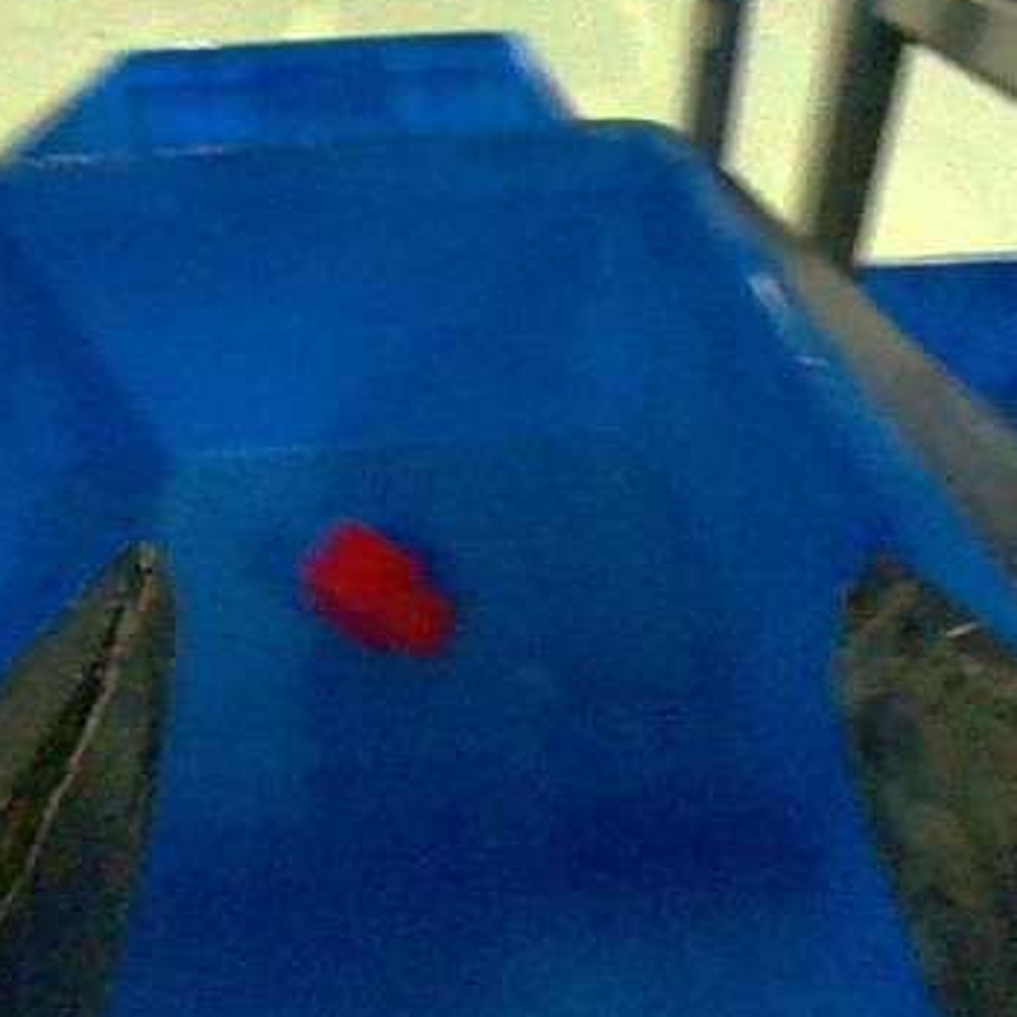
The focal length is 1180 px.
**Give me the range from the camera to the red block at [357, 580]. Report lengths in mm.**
approximately 476 mm

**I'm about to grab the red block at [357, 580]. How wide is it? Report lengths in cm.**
approximately 4.0 cm

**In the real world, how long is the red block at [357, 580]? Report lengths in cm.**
approximately 6.4 cm

